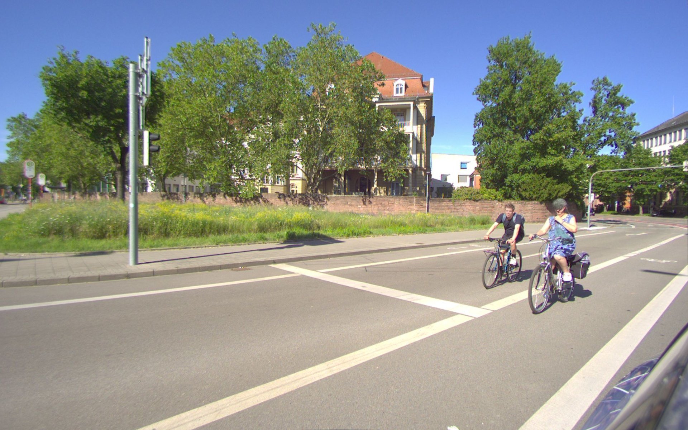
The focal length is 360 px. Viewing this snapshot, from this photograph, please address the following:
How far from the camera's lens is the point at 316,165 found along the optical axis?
44215mm

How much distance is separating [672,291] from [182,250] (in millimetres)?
11682

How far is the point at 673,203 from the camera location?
79108mm

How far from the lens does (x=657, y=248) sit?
14.5 metres

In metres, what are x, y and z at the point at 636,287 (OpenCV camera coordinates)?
(5.89, 1.46, 7.04)

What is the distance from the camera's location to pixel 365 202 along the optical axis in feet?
120

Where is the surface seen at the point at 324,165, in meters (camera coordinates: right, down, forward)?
(-1.97, -5.81, 47.73)

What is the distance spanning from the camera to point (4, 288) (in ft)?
21.5

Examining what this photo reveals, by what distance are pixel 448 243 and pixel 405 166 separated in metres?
30.4

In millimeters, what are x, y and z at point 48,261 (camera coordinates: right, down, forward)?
(-6949, 1170, 8488)

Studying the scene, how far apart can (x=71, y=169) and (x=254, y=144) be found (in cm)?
3428

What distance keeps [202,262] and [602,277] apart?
30.9 feet

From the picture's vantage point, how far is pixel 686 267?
963 cm

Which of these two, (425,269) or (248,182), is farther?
(248,182)

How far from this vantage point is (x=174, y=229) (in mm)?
12662

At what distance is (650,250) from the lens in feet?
44.8

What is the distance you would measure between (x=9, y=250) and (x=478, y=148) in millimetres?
70015

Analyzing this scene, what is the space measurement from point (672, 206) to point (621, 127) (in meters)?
63.4

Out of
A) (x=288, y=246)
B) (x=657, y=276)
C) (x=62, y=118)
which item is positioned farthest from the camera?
(x=62, y=118)

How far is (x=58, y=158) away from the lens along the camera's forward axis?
44254mm

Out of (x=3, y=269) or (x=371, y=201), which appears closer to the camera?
(x=3, y=269)

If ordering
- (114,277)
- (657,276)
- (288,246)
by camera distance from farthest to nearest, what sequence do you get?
(288,246) > (657,276) > (114,277)

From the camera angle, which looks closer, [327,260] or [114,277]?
[114,277]
